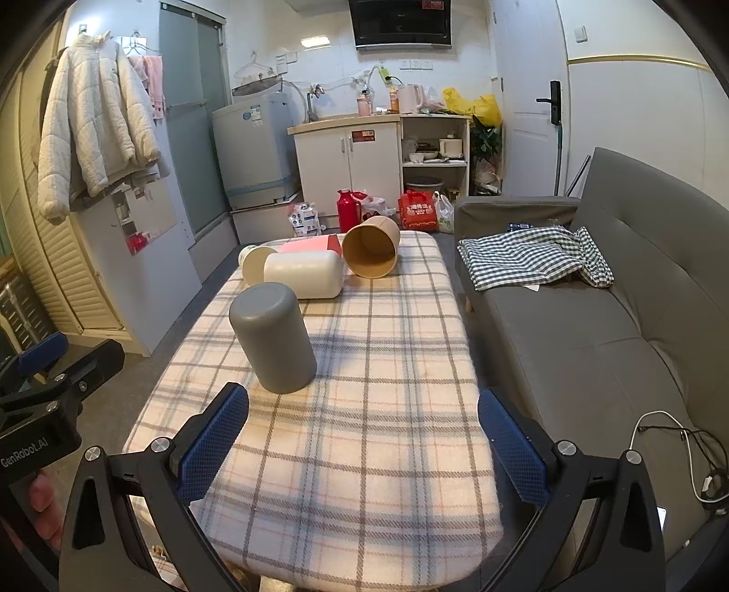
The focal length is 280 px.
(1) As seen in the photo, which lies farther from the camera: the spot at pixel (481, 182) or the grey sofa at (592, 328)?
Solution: the spot at pixel (481, 182)
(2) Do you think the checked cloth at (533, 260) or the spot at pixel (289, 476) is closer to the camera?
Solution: the spot at pixel (289, 476)
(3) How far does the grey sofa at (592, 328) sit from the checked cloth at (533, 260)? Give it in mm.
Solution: 300 millimeters
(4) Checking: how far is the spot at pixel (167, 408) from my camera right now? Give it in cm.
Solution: 26.2 centimeters
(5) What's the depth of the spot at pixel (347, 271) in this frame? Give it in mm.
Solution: 474 millimeters
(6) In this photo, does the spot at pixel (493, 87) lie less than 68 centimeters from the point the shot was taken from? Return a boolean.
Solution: false
